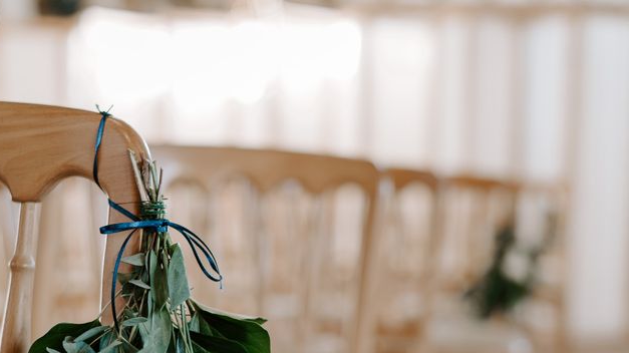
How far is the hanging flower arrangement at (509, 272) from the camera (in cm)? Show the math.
Edge pixels: (549, 213), (496, 316)
Physical span ~ 23.1 cm
Span in pixels = sqrt((549 - 496)**2 + (316 - 213)**2) = 116 px
Focal length ~ 1790 px
Depth = focal length * physical span / span in pixels = 1790 * 23.1 / 116 = 356.5 cm
